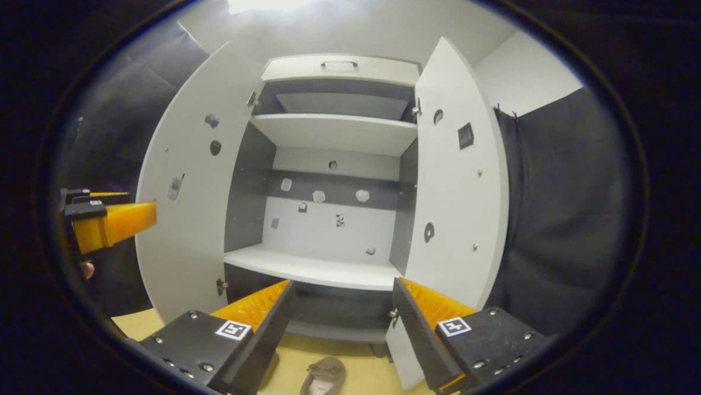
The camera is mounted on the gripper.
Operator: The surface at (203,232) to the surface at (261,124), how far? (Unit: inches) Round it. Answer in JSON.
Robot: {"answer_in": 15}
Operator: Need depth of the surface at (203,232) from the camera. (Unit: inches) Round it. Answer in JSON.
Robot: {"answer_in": 13}
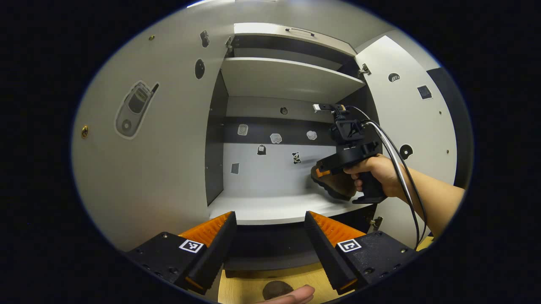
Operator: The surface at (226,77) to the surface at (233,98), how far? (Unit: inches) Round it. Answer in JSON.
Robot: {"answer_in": 6}
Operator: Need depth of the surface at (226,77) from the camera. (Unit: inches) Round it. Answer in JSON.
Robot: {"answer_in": 14}
